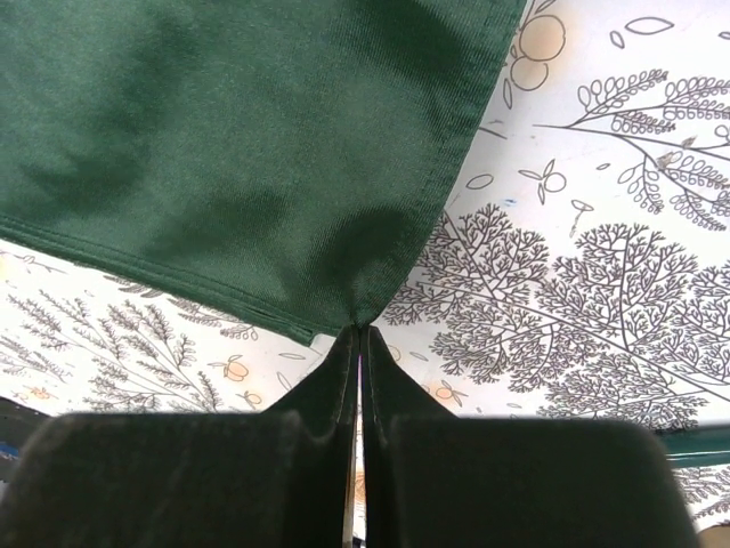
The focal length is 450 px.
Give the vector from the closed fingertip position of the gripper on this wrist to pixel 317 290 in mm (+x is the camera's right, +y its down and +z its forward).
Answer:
(-16, -15, 10)

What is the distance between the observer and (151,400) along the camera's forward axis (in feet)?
0.742

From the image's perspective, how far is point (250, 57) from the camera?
0.383 feet

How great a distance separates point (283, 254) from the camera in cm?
15.4

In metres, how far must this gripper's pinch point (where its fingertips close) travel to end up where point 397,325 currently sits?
0.020

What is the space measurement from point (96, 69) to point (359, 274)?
9.7 cm

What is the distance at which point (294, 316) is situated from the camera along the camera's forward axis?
0.169m

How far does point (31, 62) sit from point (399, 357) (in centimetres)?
15.0

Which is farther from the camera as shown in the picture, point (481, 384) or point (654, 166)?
point (481, 384)

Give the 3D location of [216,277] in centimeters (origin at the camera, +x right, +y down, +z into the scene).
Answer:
(-5.6, 0.0, 16.7)

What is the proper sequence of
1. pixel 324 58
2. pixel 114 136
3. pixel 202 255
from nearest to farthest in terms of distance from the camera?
pixel 324 58
pixel 114 136
pixel 202 255

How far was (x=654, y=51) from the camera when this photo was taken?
99 mm

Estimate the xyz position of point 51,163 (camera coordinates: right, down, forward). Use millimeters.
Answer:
(-104, -38, 147)

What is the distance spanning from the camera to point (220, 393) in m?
0.211

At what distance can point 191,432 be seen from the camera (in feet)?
0.109

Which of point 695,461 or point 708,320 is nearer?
point 708,320

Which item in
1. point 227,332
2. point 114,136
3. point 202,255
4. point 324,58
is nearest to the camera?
point 324,58

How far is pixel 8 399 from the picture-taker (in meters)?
0.253

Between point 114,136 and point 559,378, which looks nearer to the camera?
point 114,136

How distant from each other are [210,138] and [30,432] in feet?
0.840

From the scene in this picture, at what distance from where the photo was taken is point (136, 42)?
118 millimetres

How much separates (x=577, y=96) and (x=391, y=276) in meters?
0.073

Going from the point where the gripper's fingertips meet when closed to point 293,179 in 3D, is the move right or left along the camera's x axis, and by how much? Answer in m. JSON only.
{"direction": "left", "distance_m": 0.021}

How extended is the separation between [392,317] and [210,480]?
0.438 feet

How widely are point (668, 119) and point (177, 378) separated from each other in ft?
0.689

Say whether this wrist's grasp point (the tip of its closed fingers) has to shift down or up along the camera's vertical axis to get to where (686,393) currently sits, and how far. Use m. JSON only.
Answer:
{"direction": "down", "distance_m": 0.022}

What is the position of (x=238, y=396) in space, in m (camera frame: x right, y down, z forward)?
(-0.060, 0.055, 0.210)
